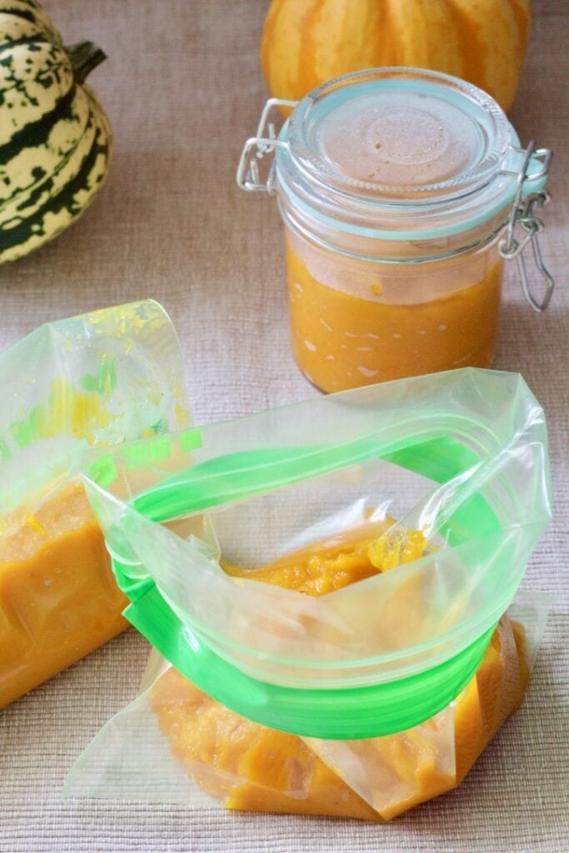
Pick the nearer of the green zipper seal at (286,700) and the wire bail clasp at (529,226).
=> green zipper seal
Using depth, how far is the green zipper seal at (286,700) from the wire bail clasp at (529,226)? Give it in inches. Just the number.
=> 9.7
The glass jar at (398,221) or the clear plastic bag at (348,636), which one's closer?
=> clear plastic bag
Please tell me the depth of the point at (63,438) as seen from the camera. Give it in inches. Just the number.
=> 24.1
